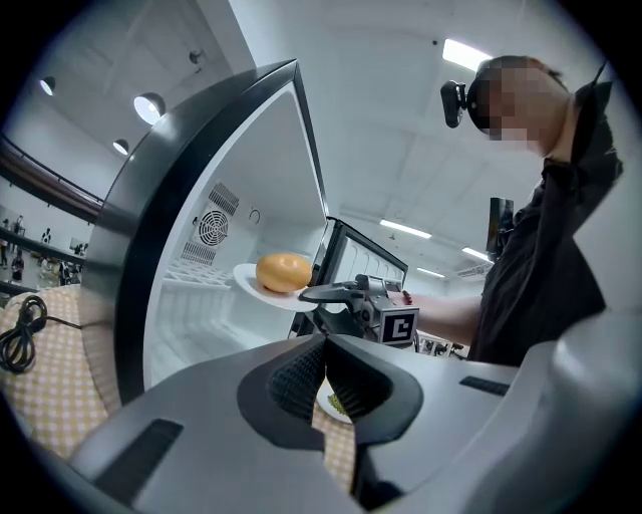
The width across the bun works out to 9 cm.
In this image, the depth of the bun is roughly 23 cm.
